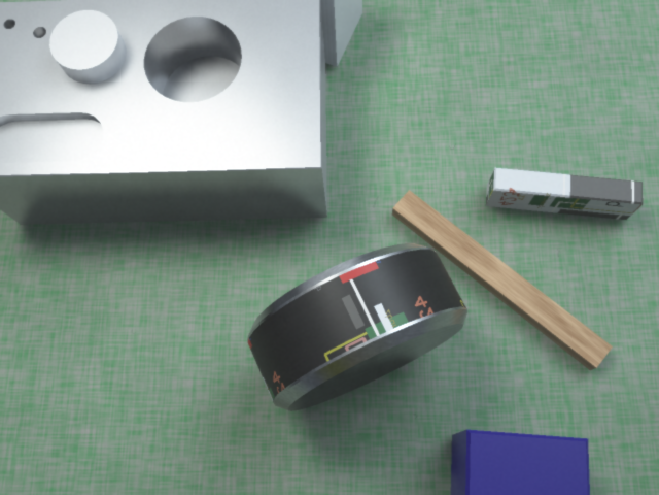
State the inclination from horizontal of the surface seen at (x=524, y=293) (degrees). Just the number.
0
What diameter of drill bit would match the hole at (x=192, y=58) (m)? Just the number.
0.04
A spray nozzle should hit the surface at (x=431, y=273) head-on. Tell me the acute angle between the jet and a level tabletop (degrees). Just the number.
41
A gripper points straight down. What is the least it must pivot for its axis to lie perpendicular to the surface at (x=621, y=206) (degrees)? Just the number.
88
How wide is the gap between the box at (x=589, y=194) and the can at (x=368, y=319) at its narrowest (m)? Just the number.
0.05
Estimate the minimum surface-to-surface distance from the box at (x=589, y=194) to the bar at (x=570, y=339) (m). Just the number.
0.02
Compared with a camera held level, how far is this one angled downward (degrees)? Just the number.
72
